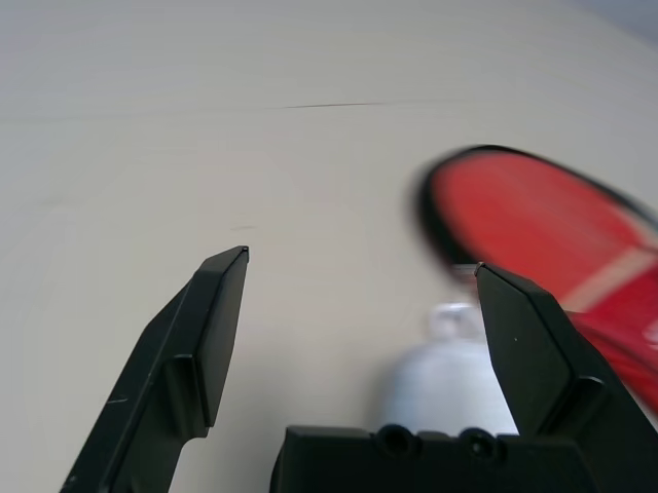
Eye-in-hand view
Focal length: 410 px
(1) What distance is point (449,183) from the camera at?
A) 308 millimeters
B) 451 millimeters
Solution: A
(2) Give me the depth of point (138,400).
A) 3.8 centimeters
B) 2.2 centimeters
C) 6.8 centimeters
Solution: C
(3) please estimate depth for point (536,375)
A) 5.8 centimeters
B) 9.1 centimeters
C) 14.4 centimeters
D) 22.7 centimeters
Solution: B
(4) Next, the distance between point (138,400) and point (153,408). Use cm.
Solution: 0.4 centimeters
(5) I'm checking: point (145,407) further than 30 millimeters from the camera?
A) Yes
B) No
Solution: A
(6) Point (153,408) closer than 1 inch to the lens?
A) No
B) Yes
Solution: A
